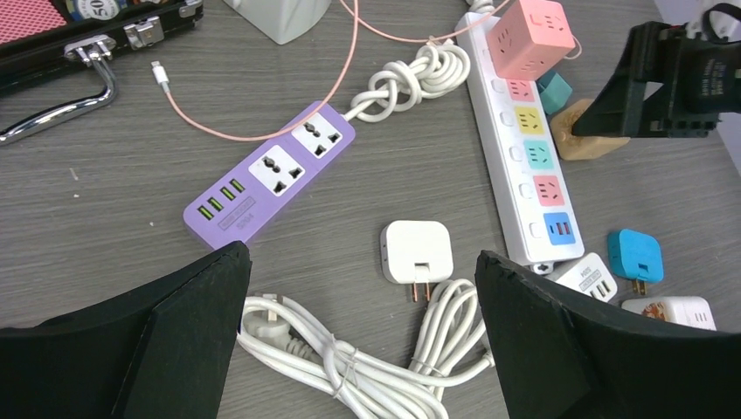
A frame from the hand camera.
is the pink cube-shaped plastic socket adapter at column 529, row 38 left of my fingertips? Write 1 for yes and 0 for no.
0
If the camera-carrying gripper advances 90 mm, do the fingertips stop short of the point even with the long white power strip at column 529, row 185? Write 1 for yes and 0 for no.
1
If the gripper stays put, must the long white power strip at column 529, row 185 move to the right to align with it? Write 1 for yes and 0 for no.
0
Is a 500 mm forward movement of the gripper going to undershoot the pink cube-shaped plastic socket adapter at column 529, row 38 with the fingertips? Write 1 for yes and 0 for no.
0
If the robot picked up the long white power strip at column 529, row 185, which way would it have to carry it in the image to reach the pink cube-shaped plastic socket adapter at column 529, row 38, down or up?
up
